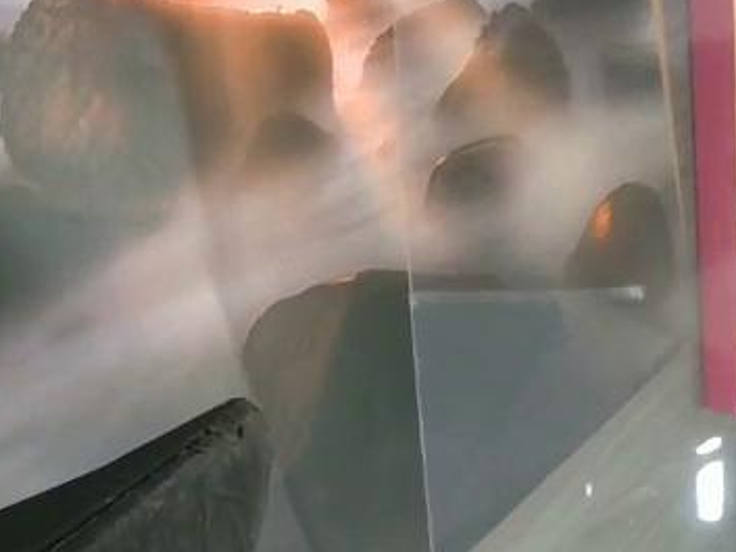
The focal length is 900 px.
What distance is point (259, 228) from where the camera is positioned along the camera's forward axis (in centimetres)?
22.2

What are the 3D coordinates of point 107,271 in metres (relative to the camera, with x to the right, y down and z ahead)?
(-0.052, -0.001, 0.201)

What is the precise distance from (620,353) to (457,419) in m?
0.087

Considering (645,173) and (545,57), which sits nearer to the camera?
(545,57)

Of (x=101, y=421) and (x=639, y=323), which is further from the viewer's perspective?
(x=639, y=323)

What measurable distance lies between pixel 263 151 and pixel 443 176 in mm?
58

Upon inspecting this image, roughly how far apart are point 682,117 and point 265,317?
0.198 metres

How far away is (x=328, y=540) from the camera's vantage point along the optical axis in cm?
24.7

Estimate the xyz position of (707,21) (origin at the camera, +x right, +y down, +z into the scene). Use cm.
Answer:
(13.0, -9.9, 33.3)

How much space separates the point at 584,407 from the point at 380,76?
14.5 centimetres

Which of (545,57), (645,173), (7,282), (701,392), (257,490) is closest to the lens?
(257,490)

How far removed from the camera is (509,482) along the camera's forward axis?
294 millimetres

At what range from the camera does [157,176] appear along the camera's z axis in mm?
205

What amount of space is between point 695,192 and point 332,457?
19.6 centimetres

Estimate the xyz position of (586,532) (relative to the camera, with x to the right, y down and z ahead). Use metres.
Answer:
(0.083, 0.098, 0.330)

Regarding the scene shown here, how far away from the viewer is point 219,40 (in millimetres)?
210

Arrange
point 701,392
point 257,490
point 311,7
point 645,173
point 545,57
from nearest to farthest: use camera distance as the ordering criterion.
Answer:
point 257,490 < point 311,7 < point 545,57 < point 645,173 < point 701,392

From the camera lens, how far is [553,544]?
0.317m

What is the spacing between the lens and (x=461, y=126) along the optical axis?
26.0 centimetres

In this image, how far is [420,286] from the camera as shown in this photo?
0.843ft

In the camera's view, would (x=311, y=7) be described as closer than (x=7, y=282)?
No

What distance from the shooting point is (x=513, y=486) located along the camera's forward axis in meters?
0.296
